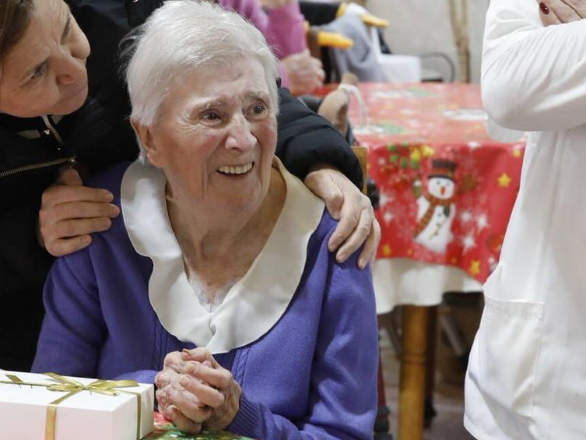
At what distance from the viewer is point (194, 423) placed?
167cm

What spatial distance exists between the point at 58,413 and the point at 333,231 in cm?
50

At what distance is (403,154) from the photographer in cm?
333

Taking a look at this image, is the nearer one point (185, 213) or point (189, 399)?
point (189, 399)

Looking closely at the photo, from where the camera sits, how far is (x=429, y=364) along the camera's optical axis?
14.1 feet

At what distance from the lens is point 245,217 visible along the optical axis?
1.97m

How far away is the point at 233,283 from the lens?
197 centimetres

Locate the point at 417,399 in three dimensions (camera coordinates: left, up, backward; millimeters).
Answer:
(-283, -409, -3500)

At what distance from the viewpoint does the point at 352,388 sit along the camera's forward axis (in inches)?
74.6

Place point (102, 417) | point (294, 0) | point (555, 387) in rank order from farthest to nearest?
point (294, 0)
point (555, 387)
point (102, 417)

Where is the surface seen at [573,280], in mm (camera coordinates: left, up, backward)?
(-349, -75, -1915)

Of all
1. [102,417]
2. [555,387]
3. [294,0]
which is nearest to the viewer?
[102,417]

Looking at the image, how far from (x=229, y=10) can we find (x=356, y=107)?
170cm

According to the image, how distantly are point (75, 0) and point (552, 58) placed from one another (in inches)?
25.4

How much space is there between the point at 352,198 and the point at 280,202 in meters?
0.10

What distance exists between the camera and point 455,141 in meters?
3.36

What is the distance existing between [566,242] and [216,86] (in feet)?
1.58

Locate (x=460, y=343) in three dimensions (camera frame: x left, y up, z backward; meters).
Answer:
(-0.51, -0.37, -4.64)

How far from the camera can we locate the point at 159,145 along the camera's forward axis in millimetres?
1970

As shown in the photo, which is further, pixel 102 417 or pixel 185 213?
pixel 185 213

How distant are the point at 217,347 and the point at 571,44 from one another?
571mm

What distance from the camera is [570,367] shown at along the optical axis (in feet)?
6.30

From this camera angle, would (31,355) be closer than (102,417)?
No
